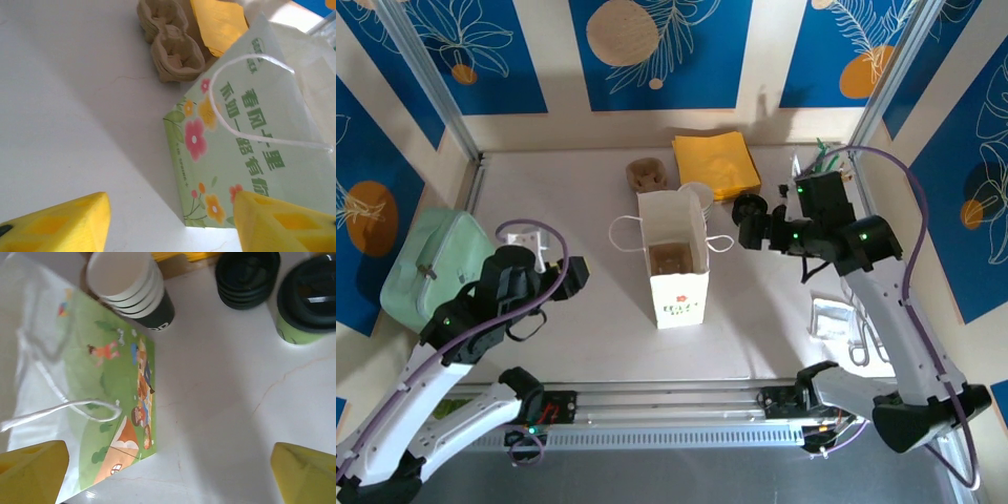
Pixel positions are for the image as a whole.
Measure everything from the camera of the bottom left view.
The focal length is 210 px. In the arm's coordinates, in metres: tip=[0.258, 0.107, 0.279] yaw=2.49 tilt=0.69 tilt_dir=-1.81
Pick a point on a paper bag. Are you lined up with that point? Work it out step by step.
Paper bag: pixel (110, 384)
Spot straight below the gripper: (219, 422)
Gap right in the picture: about -0.116 m
Gap up in the picture: about 0.050 m
Picture right, in the arm's axes = (cos(yaw), sin(yaw)) = (cos(2.49), sin(2.49)) = (-0.795, 0.606)
Picture up, in the arm's axes = (-sin(yaw), cos(yaw)) = (-0.606, -0.795)
Move = gap right * picture right + gap up * picture up = -0.116 * (-0.795, 0.606) + 0.050 * (-0.606, -0.795) = (0.062, -0.110) m
Target = tip + move = (0.258, 0.107) + (0.062, -0.110) = (0.320, -0.003) m
Distance to move = sqrt(0.062^2 + (-0.110)^2) = 0.126 m
Lined up (within 0.02 m)? 0.126 >= 0.02, so no
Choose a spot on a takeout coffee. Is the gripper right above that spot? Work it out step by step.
Takeout coffee: pixel (307, 302)
Spot straight below the gripper: (219, 422)
Gap right in the picture: about 0.104 m
Gap up in the picture: about 0.132 m
Picture right, in the arm's axes = (cos(yaw), sin(yaw)) = (cos(2.49), sin(2.49)) = (-0.795, 0.606)
Picture up, in the arm's axes = (-sin(yaw), cos(yaw)) = (-0.606, -0.795)
Move = gap right * picture right + gap up * picture up = 0.104 * (-0.795, 0.606) + 0.132 * (-0.606, -0.795) = (-0.163, -0.042) m
Target = tip + move = (0.258, 0.107) + (-0.163, -0.042) = (0.095, 0.065) m
Distance to move = sqrt((-0.163)^2 + (-0.042)^2) = 0.168 m
Lined up (within 0.02 m)? 0.168 >= 0.02, so no
